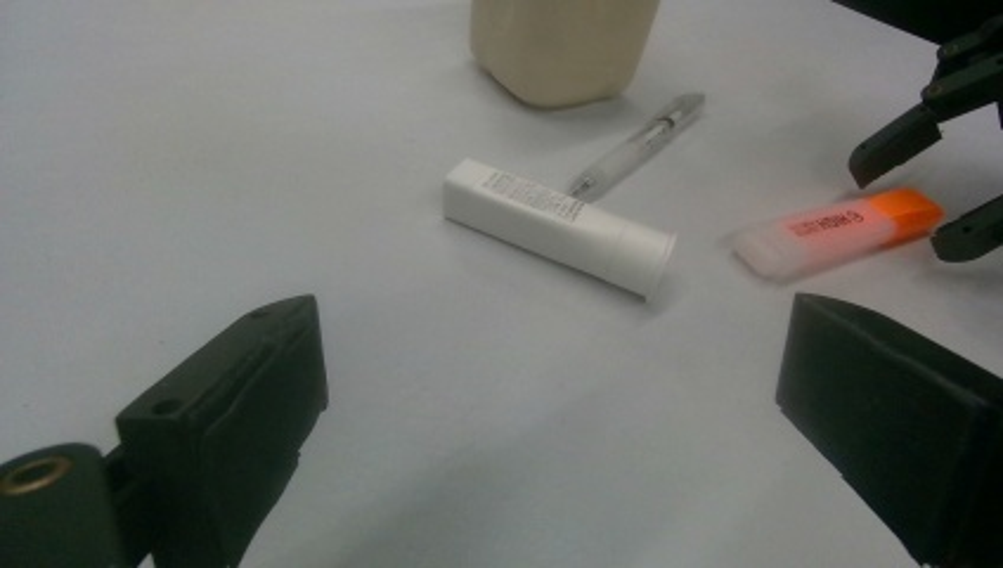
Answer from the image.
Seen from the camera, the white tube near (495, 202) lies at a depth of 19.3 centimeters.
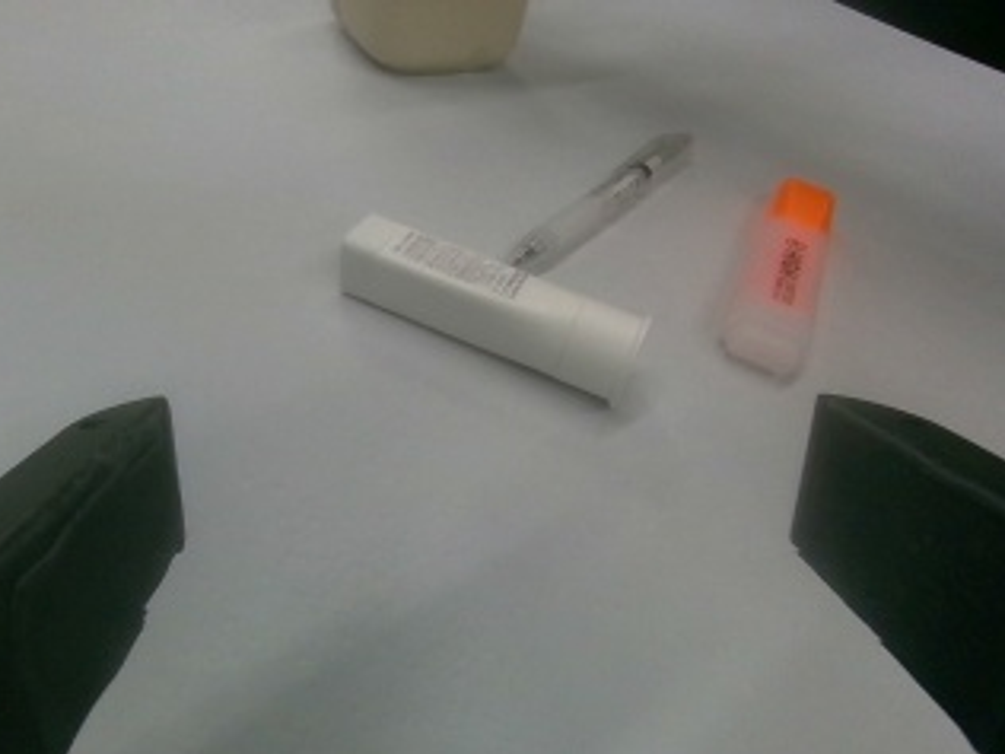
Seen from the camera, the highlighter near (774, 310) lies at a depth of 21.4 centimeters.
